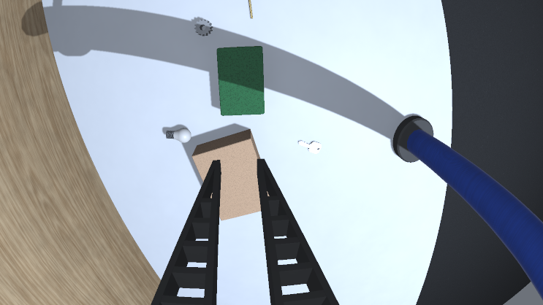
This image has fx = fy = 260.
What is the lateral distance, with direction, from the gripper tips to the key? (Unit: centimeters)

12.8 cm right

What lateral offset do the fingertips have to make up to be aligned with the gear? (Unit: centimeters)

5.2 cm left

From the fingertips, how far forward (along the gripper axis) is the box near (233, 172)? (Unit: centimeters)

21.2 cm

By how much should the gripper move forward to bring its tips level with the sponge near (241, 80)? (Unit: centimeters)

25.4 cm

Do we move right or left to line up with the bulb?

Left

